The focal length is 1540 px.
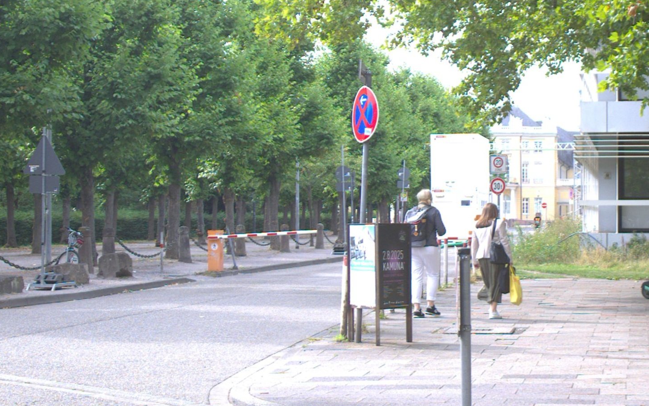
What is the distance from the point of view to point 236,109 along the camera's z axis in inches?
1815

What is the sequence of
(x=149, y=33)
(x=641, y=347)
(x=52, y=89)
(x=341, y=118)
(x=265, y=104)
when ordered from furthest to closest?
(x=341, y=118) > (x=265, y=104) > (x=149, y=33) > (x=52, y=89) > (x=641, y=347)

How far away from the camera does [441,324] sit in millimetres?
19454

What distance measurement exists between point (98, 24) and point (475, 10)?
27.5ft

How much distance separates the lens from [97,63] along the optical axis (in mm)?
38174

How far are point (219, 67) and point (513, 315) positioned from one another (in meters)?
25.7

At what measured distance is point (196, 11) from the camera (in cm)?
4633

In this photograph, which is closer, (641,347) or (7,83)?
(641,347)

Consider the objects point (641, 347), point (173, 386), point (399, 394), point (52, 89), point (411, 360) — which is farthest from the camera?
point (52, 89)

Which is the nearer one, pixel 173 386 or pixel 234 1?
pixel 173 386

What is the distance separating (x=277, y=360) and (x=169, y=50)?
26.5 m

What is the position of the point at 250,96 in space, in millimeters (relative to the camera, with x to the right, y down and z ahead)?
(-2187, -3112, 45396)

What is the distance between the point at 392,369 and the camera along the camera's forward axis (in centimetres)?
1390

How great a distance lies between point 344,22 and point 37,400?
16170 mm

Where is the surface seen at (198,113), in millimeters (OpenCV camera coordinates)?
(-3465, -2437, 42207)

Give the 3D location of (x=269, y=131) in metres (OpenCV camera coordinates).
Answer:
(-1.70, -2.22, 48.04)

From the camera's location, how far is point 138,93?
38478 mm

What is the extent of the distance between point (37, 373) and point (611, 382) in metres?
5.11

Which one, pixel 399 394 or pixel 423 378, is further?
pixel 423 378

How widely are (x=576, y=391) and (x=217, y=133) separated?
3347 centimetres

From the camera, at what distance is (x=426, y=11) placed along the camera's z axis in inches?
1182

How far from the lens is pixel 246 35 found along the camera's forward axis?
44598 millimetres

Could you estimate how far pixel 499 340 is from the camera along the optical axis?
16796 millimetres
